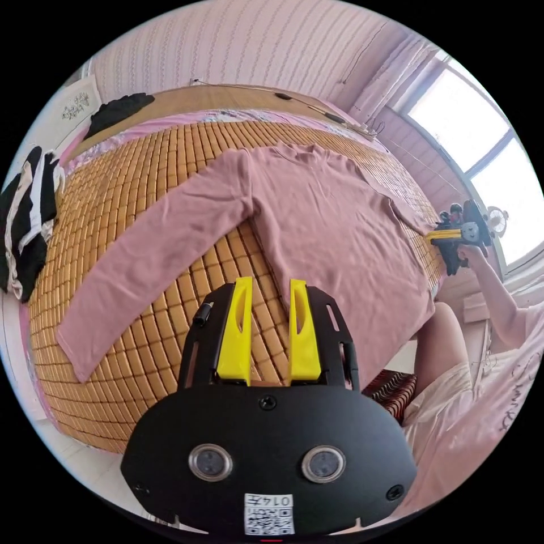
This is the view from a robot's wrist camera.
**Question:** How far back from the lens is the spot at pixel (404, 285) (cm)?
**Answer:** 37.1 cm

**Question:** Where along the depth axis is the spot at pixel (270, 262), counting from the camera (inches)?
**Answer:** 11.2 in

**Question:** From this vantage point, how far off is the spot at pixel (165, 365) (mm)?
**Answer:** 193 mm

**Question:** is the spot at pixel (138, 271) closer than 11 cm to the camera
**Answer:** No

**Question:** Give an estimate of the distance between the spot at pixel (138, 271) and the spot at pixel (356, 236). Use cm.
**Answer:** 47.9 cm

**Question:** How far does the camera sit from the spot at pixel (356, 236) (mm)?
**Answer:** 369 mm

